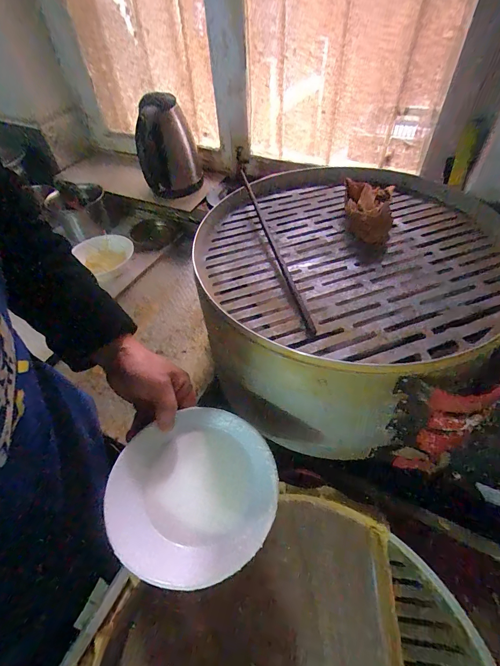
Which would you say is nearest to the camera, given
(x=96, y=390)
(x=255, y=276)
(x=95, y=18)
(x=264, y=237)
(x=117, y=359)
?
(x=117, y=359)

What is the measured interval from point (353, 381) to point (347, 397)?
0.115 ft

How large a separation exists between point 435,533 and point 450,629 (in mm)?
148

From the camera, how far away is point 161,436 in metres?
0.412

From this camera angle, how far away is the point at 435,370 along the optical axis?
343 mm

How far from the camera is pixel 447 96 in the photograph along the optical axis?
68.7 centimetres

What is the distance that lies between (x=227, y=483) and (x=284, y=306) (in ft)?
0.743

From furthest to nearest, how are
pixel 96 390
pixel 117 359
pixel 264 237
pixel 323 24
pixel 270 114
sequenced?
pixel 270 114
pixel 323 24
pixel 96 390
pixel 264 237
pixel 117 359

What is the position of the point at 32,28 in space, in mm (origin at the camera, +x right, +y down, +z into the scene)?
(-652, -913, 990)

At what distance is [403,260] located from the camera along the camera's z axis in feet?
1.625

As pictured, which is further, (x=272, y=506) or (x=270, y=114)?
(x=270, y=114)

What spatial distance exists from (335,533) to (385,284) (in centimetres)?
36.9

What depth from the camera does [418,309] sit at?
0.425 metres

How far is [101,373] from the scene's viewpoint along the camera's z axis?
668 mm

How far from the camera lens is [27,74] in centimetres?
103.1

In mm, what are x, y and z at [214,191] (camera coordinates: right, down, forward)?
(-102, -403, 941)

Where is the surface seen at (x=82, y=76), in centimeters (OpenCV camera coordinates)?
(-54.0, -82.7, 106.3)

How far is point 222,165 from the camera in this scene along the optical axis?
1.026 metres

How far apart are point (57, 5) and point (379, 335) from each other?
1330 mm

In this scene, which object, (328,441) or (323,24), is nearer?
(328,441)

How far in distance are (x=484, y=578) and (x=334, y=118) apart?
0.981m

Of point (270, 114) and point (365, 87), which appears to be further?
point (270, 114)

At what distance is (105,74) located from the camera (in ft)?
3.513
